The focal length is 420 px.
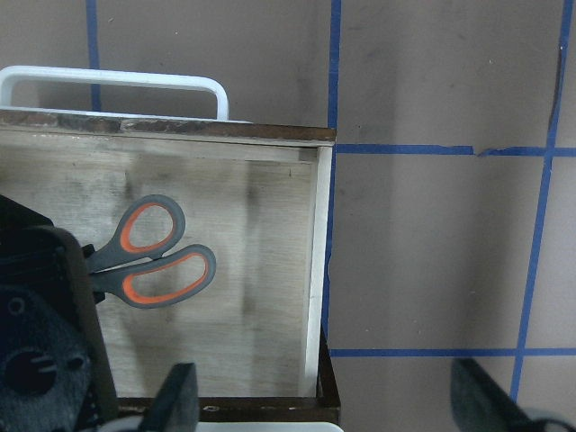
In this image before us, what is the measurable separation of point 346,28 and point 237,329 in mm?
301

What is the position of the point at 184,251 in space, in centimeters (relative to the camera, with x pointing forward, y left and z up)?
(32.4, 8.1, -2.6)

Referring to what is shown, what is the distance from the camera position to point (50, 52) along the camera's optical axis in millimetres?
407

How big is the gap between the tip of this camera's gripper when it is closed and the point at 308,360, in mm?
140

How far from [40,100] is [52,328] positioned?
1.199 feet

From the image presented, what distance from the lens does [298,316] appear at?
13.34 inches

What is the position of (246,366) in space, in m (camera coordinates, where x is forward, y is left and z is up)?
(0.340, 0.035, -0.121)

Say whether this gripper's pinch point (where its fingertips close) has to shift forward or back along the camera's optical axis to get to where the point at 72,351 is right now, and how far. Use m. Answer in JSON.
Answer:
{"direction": "back", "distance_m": 0.025}

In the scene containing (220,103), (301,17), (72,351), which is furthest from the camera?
(301,17)

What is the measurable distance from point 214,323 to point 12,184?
0.623 ft

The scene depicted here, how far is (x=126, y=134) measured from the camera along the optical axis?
10.67 inches

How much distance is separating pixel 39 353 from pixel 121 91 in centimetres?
34.2

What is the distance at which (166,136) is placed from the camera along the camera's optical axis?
0.27 m

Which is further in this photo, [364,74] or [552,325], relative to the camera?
[552,325]

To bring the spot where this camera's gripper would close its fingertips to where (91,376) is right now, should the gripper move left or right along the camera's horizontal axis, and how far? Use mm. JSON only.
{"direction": "left", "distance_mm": 78}

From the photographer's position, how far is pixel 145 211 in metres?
0.33

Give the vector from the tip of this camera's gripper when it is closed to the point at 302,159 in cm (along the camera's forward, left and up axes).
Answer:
(13.6, 0.3, 9.9)

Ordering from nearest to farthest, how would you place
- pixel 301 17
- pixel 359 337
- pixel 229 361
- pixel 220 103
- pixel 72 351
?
pixel 72 351, pixel 220 103, pixel 229 361, pixel 301 17, pixel 359 337

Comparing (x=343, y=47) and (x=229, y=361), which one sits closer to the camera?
(x=229, y=361)

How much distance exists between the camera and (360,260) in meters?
0.46

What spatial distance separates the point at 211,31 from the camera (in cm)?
40.7

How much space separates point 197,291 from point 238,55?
23.4 centimetres

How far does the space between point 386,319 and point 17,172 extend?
38.4cm

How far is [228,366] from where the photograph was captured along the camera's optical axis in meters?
0.34

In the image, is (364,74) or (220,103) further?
(364,74)

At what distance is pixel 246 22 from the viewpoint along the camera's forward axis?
0.41 metres

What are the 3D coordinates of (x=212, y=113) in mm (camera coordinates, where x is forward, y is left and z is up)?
(423, 77, 105)
